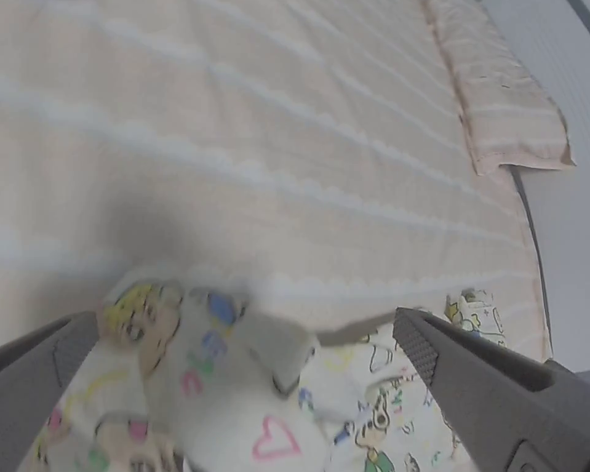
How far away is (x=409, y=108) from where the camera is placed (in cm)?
44.5

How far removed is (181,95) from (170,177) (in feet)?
0.199

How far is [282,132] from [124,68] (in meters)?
0.131

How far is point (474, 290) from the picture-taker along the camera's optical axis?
44.3 centimetres

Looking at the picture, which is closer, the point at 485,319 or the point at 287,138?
the point at 287,138

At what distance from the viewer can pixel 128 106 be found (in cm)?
16.2

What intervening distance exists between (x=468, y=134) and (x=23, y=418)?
0.771 m

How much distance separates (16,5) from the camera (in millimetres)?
113

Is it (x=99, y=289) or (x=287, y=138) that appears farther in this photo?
(x=287, y=138)

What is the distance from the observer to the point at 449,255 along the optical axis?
0.428 meters

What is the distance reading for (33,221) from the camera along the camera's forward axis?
12.3cm

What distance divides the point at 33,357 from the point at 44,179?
0.353ft

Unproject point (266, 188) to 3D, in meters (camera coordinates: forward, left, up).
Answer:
(0.227, 0.020, 0.034)

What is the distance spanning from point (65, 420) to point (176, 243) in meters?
0.107

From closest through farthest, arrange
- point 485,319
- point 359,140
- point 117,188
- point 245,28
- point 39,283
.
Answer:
1. point 39,283
2. point 117,188
3. point 245,28
4. point 359,140
5. point 485,319

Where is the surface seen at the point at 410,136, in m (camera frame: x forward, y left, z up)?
(0.418, -0.162, 0.130)

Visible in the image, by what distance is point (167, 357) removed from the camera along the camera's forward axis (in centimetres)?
12.9

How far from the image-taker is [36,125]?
0.410 ft

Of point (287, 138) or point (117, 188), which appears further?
point (287, 138)

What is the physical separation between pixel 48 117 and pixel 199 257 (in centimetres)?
11.7

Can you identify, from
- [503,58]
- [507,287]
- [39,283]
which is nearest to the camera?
[39,283]

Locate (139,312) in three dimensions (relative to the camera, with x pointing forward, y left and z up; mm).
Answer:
(138, 70, -38)

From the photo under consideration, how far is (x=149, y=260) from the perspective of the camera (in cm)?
16.3
